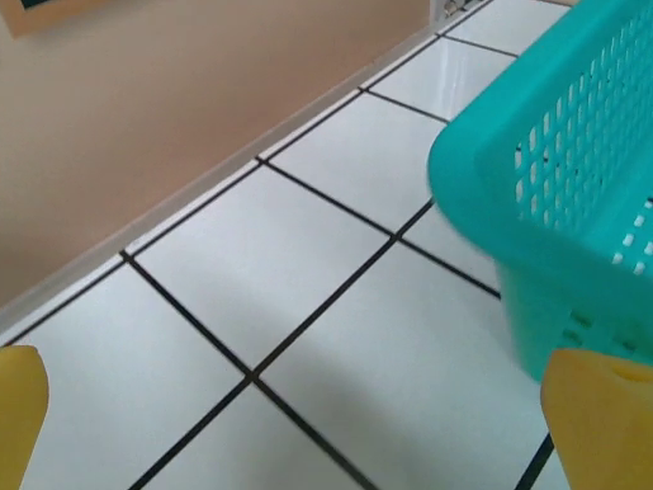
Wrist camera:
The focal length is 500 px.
Right or left: which way to slide the gripper toward the teal basket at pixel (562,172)? My answer: right.
what's the forward distance to the teal basket from the fingertips along the gripper's pointing direction 10.6 cm more.
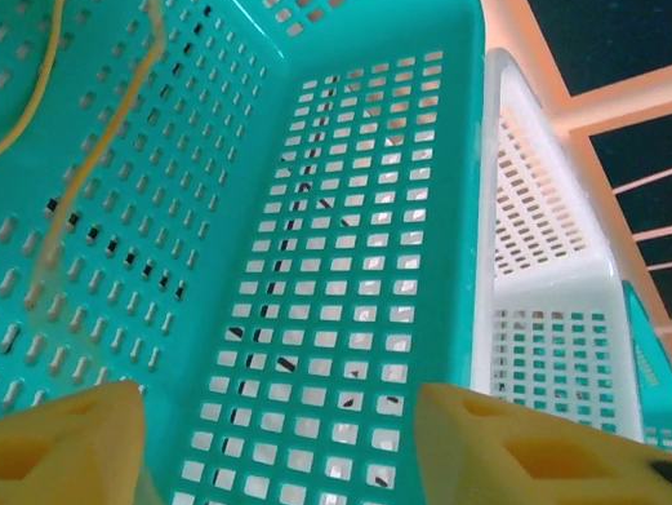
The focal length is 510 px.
Right or left: which way to slide the gripper toward the white basket at pixel (563,353)? My answer: right.
what's the forward distance to the teal basket at pixel (267,257) from the fingertips along the gripper's pointing direction 12.5 cm more.
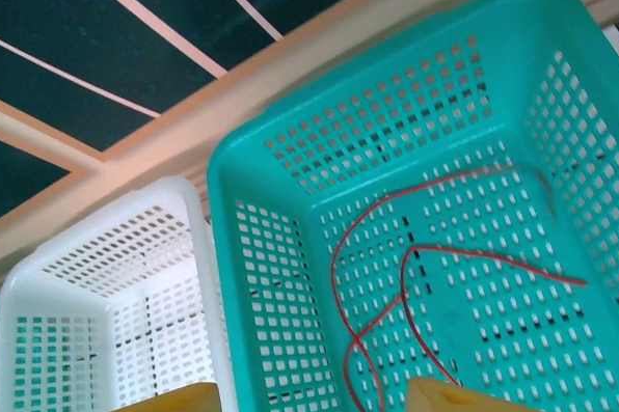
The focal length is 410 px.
Right or left: which way to slide the gripper toward the teal basket at pixel (515,81)? My answer: right.
what's the forward distance to the teal basket at pixel (515,81) from the fingertips along the gripper's pointing direction 24.5 cm more.
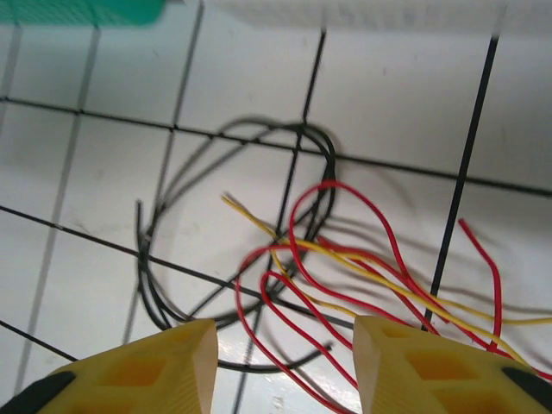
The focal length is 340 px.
Right or left: which way to slide the gripper toward the teal basket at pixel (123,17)? My answer: left.
what's the forward distance to the teal basket from the fingertips along the gripper's pointing direction 21.4 cm more.
